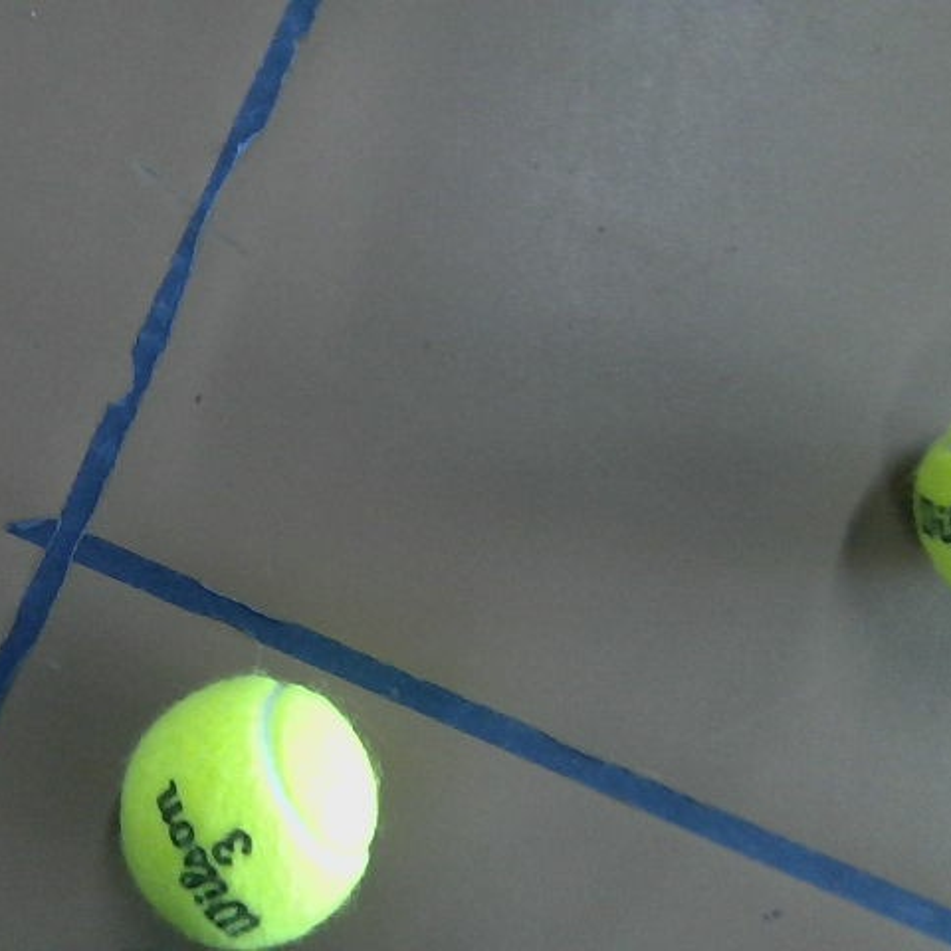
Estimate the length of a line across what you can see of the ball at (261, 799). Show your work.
Actual span ≈ 6.6 cm
Edges: (154, 907), (343, 718)
Span in pixels = √((343 − 154)² + (907 − 718)²) = 267 px
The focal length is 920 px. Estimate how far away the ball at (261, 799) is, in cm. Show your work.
Distance = focal length × actual span / span in pixels = 920 × 6.6 / 267 = 22.7 cm
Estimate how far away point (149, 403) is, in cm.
29.3
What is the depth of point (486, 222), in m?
0.292
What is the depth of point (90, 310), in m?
0.296
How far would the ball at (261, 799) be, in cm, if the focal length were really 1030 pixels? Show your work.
Distance = focal length × actual span / span in pixels = 1030 × 6.6 / 267 = 25.5 cm
